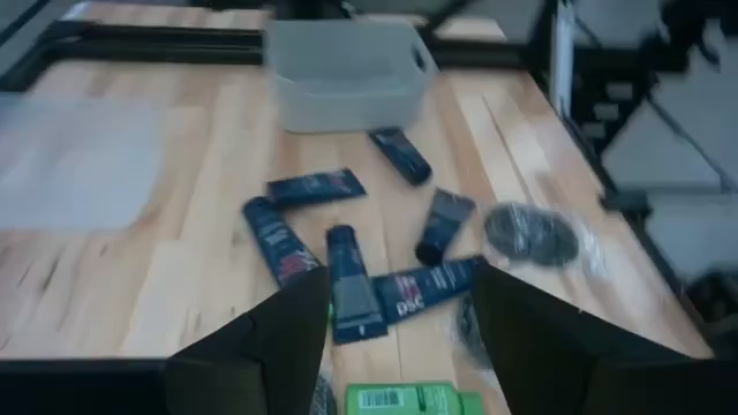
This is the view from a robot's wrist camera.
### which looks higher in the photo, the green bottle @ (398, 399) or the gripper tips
the gripper tips

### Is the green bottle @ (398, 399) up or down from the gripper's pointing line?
down

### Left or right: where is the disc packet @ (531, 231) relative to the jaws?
right

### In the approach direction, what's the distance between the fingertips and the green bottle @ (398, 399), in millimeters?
101 mm

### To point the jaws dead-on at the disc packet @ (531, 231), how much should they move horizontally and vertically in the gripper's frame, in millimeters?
153 mm to the right; 95 mm down

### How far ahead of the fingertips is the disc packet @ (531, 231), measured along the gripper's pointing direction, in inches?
10.2 in

